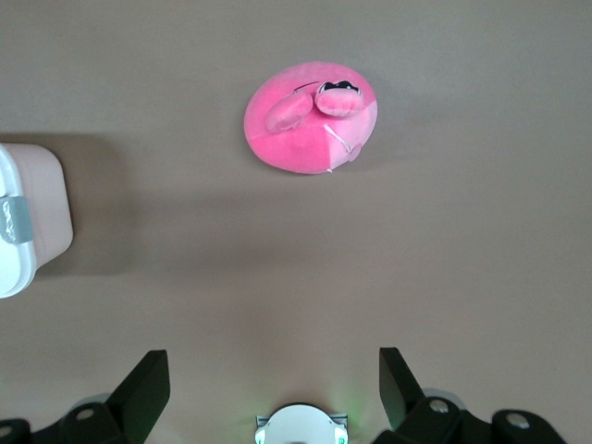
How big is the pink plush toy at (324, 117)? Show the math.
True size ≈ 18.2 cm
Endpoints: (244, 117), (376, 117)
Apparent size = 376 - 244 = 132 px
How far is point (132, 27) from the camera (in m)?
0.55
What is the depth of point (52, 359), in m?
0.71
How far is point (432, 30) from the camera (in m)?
0.54
